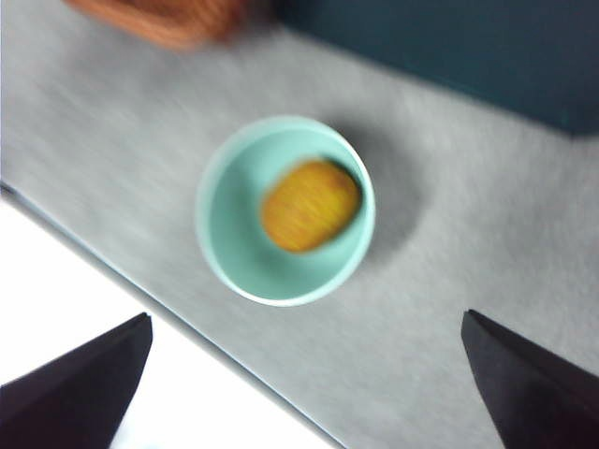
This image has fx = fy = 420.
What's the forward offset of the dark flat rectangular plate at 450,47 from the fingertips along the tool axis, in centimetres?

About 21.1cm, forward only.

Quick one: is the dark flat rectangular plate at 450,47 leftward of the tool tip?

no

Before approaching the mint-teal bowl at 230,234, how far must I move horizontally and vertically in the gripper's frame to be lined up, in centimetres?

To line the gripper up with the mint-teal bowl at 230,234 in its own frame, it should move 5.6cm to the left and 4.6cm down.

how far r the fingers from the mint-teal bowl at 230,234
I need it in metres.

Looks like 0.191m.

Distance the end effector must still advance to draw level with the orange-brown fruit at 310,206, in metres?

Roughly 0.154m ahead of the tips.

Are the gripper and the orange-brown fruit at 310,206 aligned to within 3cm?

yes

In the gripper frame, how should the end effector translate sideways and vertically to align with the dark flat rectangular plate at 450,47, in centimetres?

Move the gripper 9.8cm to the right and 8.0cm up.

